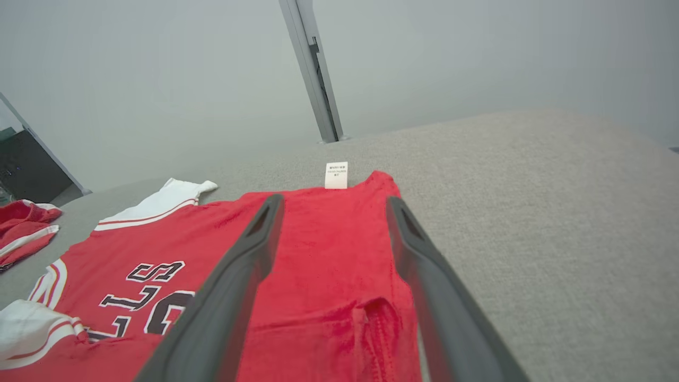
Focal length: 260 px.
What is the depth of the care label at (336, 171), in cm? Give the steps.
Actual span ≈ 3.0 cm
Endpoints: (336, 162), (336, 188)
Span in pixels = 188 − 162 = 26 px
Depth = focal length × actual span ÷ span in pixels = 260 × 3.0 ÷ 26 = 30.0 cm
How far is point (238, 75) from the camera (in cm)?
66.0
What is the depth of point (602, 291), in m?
0.153
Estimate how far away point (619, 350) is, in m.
0.128
